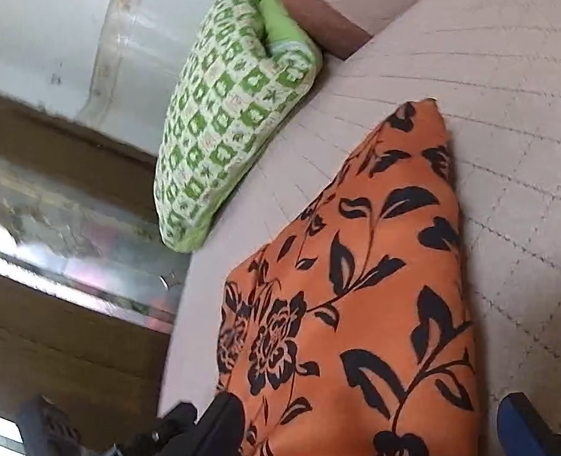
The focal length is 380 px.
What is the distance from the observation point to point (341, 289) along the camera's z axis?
0.199 metres

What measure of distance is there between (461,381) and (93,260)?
1290 millimetres

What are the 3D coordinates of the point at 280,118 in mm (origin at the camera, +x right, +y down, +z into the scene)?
(-6, -196, 669)

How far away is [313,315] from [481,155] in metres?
0.154

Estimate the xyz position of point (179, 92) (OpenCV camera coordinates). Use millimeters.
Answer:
(-228, -295, 772)

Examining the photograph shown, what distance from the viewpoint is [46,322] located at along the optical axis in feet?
3.348

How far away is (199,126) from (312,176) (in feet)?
1.056

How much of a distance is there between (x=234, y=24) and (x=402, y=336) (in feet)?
2.302

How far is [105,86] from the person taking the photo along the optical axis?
1.240 m

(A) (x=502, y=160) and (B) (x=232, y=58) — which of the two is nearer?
(A) (x=502, y=160)

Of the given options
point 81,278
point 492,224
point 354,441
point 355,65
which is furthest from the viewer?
point 81,278

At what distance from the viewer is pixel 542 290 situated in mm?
147

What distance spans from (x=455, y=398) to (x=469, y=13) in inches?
16.02

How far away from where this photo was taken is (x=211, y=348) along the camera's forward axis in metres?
0.564

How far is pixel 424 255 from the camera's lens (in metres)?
0.177

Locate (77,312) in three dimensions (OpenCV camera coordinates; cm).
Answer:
(-66.9, 23.6, 108.9)

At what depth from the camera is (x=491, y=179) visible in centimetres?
20.9

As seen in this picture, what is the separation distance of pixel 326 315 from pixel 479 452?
107mm

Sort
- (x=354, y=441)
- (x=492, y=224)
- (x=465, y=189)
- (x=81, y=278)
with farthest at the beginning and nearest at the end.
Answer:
(x=81, y=278) → (x=465, y=189) → (x=492, y=224) → (x=354, y=441)

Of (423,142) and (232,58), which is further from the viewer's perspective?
(232,58)

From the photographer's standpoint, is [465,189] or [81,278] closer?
[465,189]

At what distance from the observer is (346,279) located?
20.0 cm

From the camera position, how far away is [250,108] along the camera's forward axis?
25.39 inches
